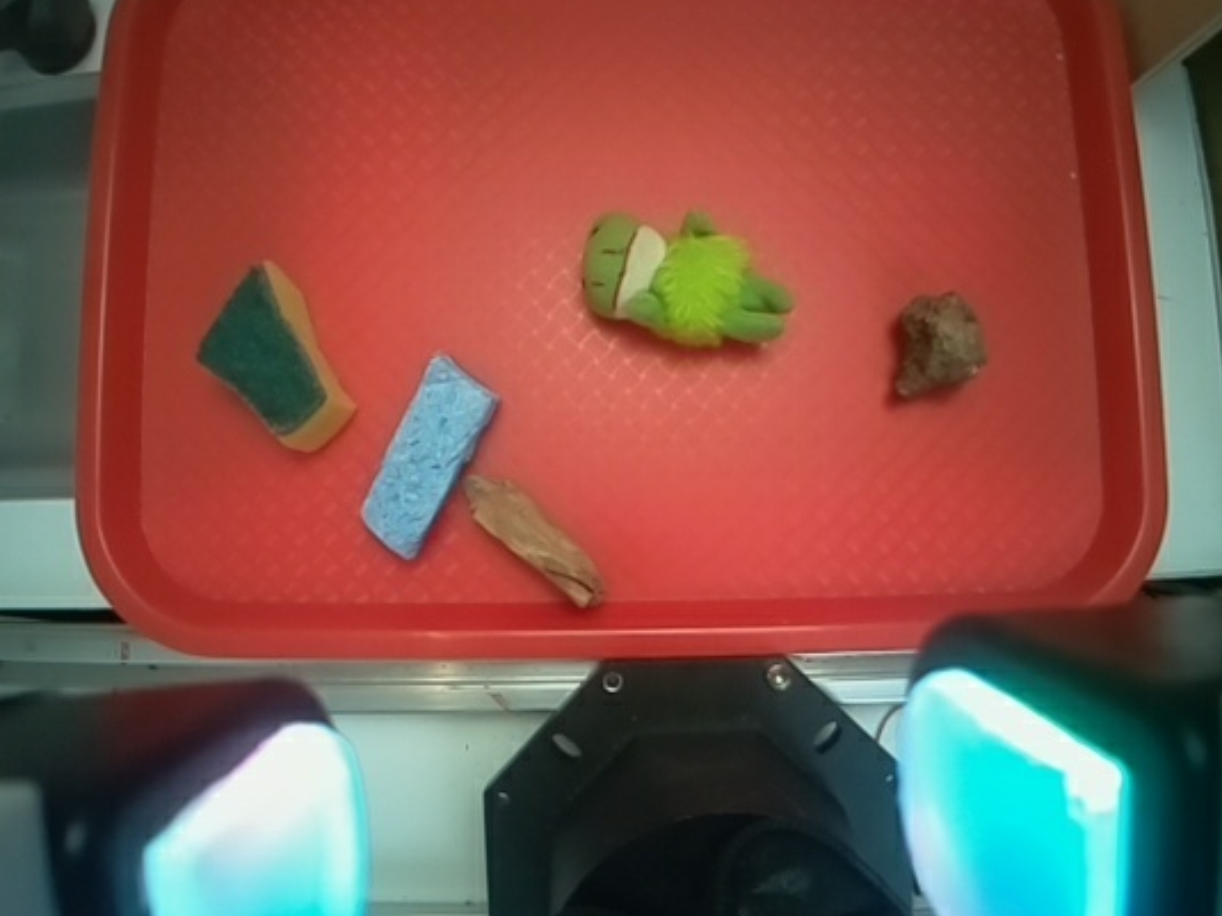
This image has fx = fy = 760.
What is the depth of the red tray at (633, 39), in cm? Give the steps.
True span ≈ 40.7 cm
Edges: (87, 280), (1150, 280)
Span in pixels = 1150 - 87 = 1063 px
Distance from the camera = focal length × true span / span in pixels = 760 × 40.7 / 1063 = 29.1 cm
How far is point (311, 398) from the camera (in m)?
0.256
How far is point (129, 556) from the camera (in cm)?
27.1
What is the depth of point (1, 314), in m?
0.290
